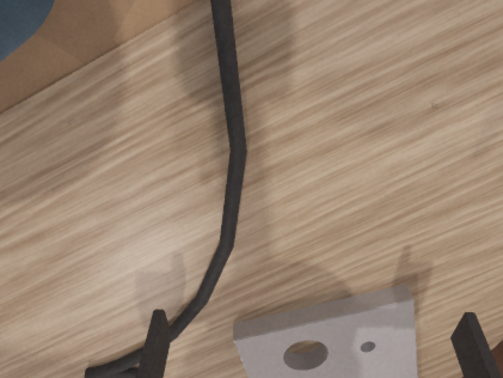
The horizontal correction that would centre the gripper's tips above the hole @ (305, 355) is 0.055 m.
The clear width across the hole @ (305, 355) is 0.019 m.
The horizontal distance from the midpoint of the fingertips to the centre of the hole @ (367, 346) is 0.061 m.
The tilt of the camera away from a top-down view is 30 degrees.
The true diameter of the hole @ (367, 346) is 0.007 m.
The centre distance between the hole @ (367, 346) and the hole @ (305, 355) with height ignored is 0.026 m.
